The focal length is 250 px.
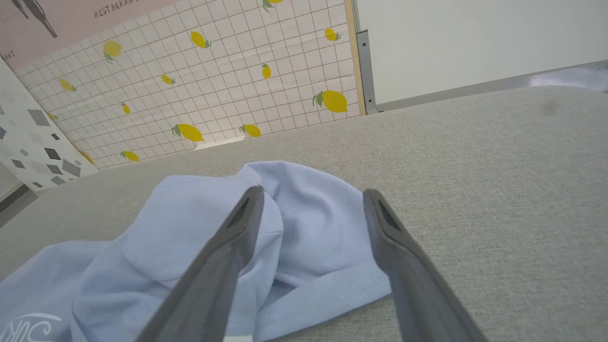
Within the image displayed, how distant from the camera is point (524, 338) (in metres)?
0.131

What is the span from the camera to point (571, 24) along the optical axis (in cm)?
82.1

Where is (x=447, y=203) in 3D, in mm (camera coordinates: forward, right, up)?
(213, 123, -28)

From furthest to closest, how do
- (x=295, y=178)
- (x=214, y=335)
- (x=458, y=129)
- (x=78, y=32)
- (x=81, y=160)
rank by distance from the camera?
(x=81, y=160), (x=78, y=32), (x=458, y=129), (x=295, y=178), (x=214, y=335)

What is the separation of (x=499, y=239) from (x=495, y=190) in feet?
0.180

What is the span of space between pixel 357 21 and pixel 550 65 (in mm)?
766

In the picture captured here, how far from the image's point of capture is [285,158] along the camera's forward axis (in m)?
0.342

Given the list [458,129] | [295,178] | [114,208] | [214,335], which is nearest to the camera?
[214,335]

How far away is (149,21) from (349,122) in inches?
30.52

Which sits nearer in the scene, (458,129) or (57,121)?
(458,129)

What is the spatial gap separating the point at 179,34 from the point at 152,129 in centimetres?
41.4

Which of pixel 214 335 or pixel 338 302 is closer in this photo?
pixel 214 335

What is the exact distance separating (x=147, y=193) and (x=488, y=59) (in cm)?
116.4

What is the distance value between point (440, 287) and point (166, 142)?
117.6 centimetres

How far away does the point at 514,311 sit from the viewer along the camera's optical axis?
14.1cm

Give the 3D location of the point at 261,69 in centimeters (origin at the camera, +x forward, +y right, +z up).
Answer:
(83.8, -14.1, 34.0)

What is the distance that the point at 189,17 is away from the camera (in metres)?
0.758

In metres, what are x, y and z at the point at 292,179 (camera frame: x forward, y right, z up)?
(0.244, -0.011, -0.008)

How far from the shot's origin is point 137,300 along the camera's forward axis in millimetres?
171

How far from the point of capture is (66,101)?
967mm

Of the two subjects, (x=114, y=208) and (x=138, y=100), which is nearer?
(x=114, y=208)

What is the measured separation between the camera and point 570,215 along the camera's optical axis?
0.581 ft

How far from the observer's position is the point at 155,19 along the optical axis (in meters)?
0.768
